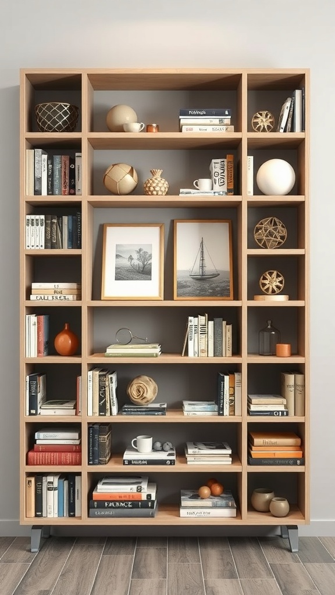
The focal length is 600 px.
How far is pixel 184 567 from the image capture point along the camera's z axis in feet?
9.02

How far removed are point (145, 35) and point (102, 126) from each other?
0.53 metres

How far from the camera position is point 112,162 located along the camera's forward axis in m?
3.21

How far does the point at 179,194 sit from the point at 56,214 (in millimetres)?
672

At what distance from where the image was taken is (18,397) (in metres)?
3.20

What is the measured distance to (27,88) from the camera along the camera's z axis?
306cm

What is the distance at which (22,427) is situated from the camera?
9.69 feet

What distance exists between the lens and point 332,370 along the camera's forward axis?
3176mm

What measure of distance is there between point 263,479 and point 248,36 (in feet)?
7.67

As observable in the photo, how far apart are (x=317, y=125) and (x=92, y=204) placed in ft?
4.09

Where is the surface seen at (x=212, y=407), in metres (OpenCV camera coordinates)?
(0.22, 0.54, 2.99)

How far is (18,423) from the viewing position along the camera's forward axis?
320 cm

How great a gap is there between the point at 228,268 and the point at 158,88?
1.02 meters

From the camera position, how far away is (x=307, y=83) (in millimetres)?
2932

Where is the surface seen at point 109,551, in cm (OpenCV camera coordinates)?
(-29, 124, 295)

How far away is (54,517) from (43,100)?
84.6 inches

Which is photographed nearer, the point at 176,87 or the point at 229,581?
the point at 229,581

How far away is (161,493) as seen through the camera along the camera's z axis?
125 inches

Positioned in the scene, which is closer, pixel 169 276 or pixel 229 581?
pixel 229 581

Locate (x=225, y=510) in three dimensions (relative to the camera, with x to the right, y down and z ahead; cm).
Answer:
(29, 104, 295)
